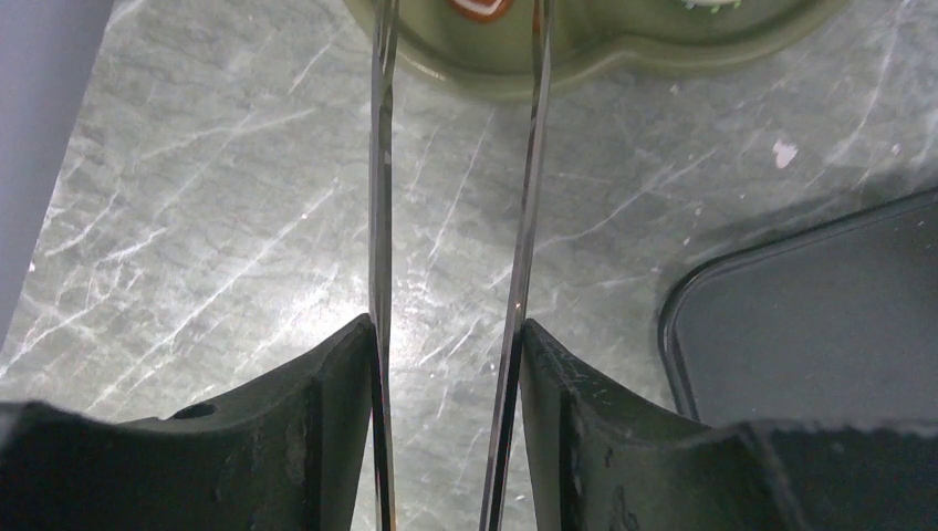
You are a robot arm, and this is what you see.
How far in the gripper's pointing direction does the black tray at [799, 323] lie beyond the fingertips?
Answer:
5.6 cm
Sideways adjustment for the black tray?
Answer:
18.0 cm to the right
